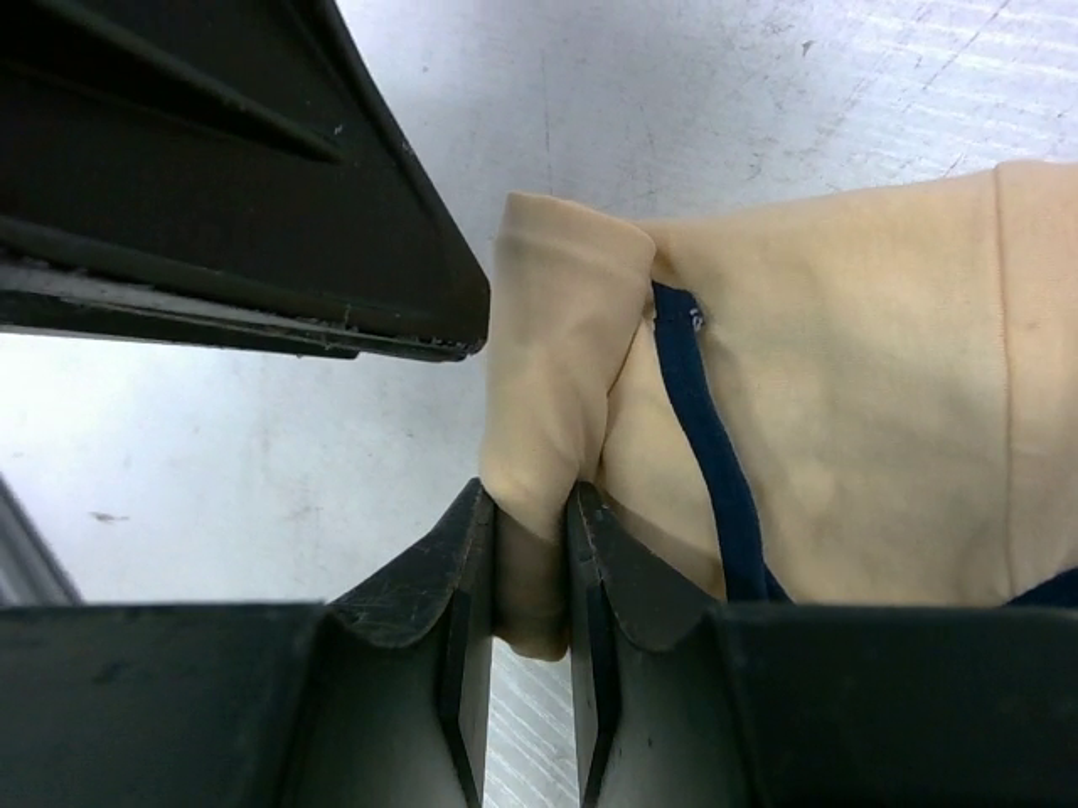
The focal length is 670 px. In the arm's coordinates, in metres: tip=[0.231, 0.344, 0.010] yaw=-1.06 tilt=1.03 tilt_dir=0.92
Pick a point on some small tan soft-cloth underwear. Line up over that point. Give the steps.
Small tan soft-cloth underwear: at (888, 337)
Spot straight below the gripper: (552, 481)
Error right in the image ≈ 0.073 m
Error up in the image ≈ 0.028 m
Image right, in the arm's axes = (cos(yaw), sin(yaw)) = (cos(-1.06), sin(-1.06)) = (0.489, -0.872)
Image up, in the arm's axes = (-sin(yaw), cos(yaw)) = (0.872, 0.489)
Move = error right × image right + error up × image up = 0.073 × (0.489, -0.872) + 0.028 × (0.872, 0.489) = (0.060, -0.050) m
New position = tip + move = (0.231, 0.344) + (0.060, -0.050) = (0.291, 0.294) m
Distance to move = √(0.060² + (-0.050)²) = 0.078 m
Lined up before the move (within 0.02 m)? 0.078 ≥ 0.02, so no
